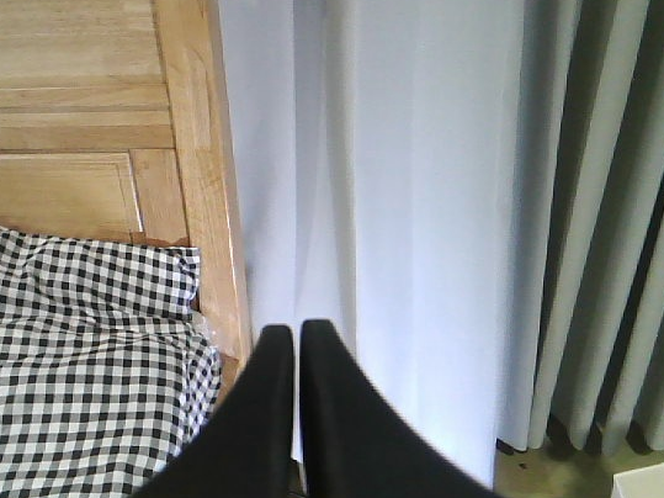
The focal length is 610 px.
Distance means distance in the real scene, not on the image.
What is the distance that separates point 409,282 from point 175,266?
0.36m

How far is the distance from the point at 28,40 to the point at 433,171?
56.6 centimetres

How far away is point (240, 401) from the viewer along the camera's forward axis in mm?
88

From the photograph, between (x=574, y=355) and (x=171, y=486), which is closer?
(x=171, y=486)

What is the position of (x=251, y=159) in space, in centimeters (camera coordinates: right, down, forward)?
(-12.1, -13.5, 91.0)

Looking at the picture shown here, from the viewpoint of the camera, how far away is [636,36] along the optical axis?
886 mm

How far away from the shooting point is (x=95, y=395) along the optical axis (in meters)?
0.68

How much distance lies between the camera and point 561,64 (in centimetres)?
88.5

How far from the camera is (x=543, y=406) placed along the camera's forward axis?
4.017 feet

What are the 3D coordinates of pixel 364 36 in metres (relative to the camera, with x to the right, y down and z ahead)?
(0.041, -0.272, 0.771)

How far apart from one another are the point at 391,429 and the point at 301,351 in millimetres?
28

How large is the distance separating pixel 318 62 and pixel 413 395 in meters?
0.56

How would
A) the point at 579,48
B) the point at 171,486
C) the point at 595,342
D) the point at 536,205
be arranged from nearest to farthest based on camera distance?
the point at 171,486, the point at 579,48, the point at 536,205, the point at 595,342

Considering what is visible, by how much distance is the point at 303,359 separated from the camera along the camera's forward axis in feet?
0.34

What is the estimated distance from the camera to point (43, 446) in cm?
64.6

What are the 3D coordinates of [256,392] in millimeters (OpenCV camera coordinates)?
(-11, 21, 91)

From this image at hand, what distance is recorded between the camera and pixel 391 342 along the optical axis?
0.98 m

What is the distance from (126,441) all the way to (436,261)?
1.689 ft

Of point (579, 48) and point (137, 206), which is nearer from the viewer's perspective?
point (137, 206)

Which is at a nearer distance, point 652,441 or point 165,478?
point 165,478

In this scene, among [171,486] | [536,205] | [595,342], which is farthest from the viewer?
[595,342]

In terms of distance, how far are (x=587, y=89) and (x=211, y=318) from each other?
2.162 feet

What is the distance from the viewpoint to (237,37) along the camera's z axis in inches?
33.03
